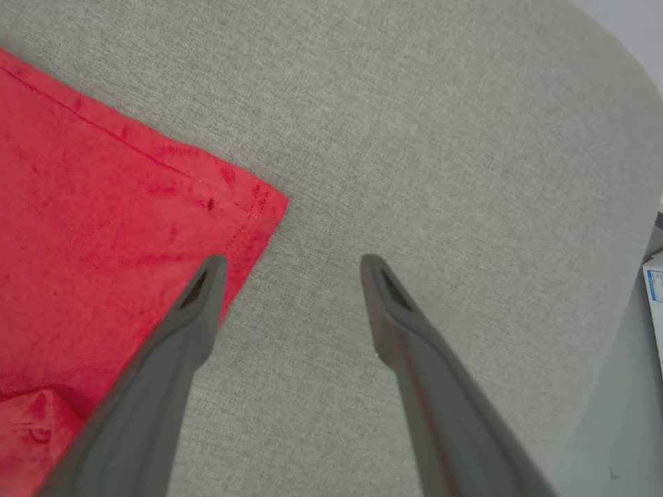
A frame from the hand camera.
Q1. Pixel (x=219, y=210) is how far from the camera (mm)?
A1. 167 mm

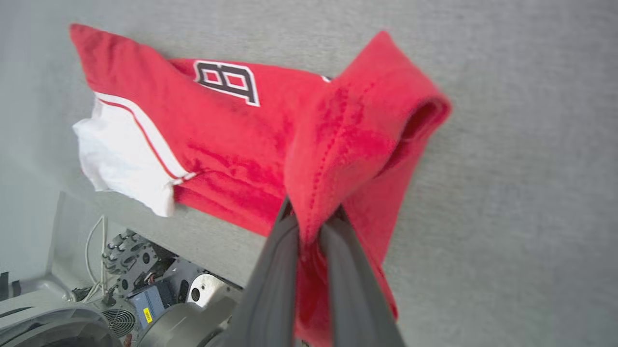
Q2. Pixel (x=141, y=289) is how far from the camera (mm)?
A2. 517 mm

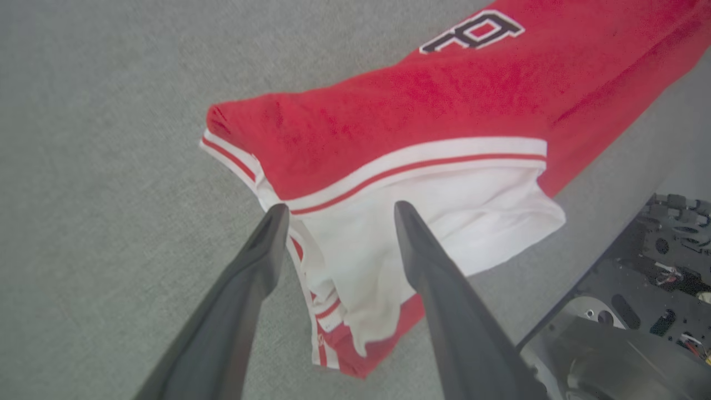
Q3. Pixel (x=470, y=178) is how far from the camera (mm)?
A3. 159 mm

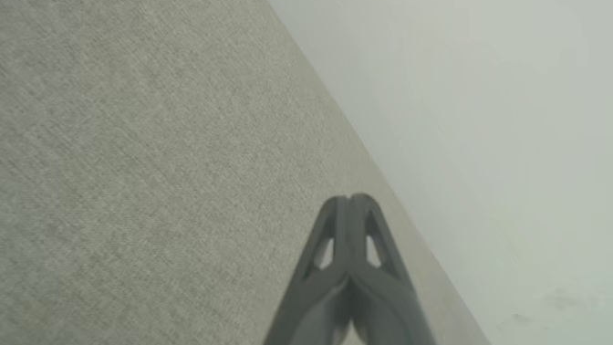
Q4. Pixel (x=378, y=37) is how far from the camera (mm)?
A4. 627 mm

